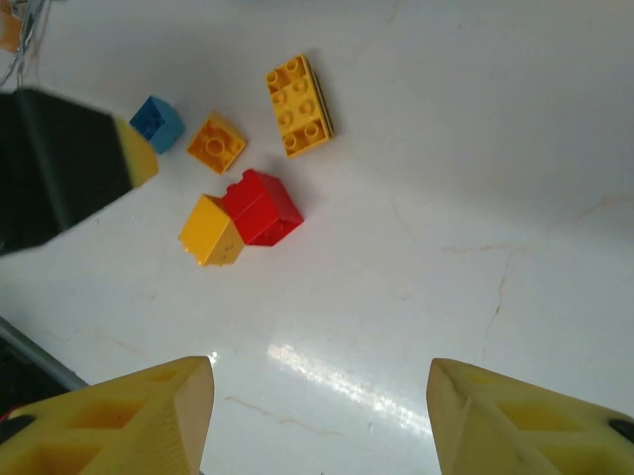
If the image were flipped top-to-bottom, would the blue lego seen at <157, 121> lie to the right or left of the red lego seen at <263, 212>? left
A tool is carried from the yellow lego seen at <304, 126> straight over to the blue lego seen at <157, 121>. Does it head right or left in the picture? left
Cropping away the lower part of the picture bit by bit, which of the yellow lego seen at <304, 126> or the red lego seen at <263, 212> is the last to remain? the yellow lego
